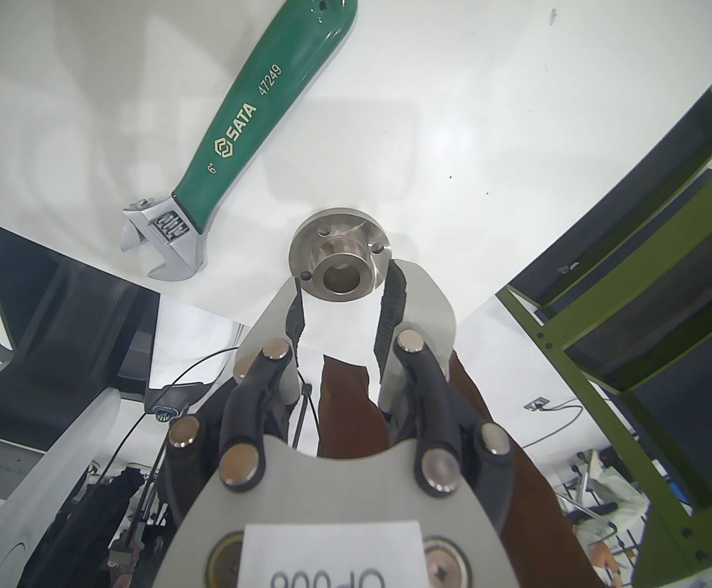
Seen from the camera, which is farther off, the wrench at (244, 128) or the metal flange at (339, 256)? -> I think the metal flange.
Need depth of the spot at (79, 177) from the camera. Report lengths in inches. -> 4.5 in from the camera.
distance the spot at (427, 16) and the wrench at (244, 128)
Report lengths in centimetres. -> Around 7.9 cm, point to point.
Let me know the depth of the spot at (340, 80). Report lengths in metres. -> Around 0.100 m.
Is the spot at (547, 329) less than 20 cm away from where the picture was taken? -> No.
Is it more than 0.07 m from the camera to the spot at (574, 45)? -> Yes.
